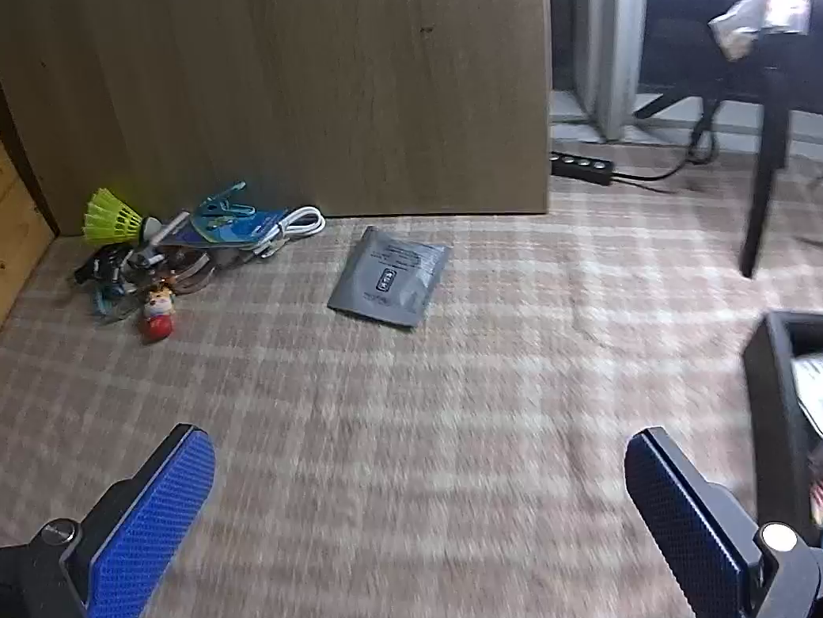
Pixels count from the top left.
(1) How wide is the grey pouch at pixel (387, 279) from the gripper's point of view (centimetres)? Answer in JSON.
Solution: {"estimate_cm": 7.1}
(2) The grey pouch at pixel (387, 279) — depth (centimetres)? Answer in JSON.
Solution: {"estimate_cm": 36.1}
